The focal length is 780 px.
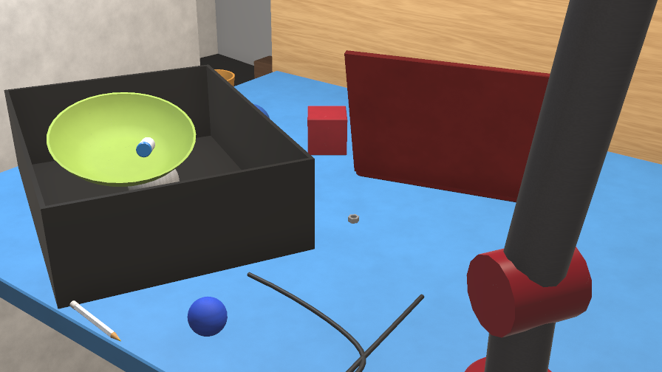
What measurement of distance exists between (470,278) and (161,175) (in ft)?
1.444

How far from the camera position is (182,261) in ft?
2.848

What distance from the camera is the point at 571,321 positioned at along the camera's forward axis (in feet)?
2.668

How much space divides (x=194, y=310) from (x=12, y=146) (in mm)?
808

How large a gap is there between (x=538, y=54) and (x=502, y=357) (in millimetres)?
718

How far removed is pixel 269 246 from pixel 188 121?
0.715 feet

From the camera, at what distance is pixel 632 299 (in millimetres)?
851

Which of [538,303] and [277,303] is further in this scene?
[277,303]

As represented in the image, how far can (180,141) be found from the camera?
3.310ft

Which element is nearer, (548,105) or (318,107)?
(548,105)

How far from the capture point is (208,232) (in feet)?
2.847

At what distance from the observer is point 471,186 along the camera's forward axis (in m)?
1.068

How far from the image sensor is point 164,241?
0.848 metres

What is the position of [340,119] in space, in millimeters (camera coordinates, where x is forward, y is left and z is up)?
(1172, -14, 101)

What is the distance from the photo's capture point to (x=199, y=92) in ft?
4.003

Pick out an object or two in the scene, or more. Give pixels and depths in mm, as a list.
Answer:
- pencil (94, 320): 796 mm
- ball (207, 316): 762 mm
- bowl (114, 137): 1023 mm
- marker (145, 147): 934 mm

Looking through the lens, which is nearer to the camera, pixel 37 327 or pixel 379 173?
pixel 379 173

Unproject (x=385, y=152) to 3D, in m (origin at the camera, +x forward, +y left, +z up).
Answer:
(1.084, -0.076, 0.047)
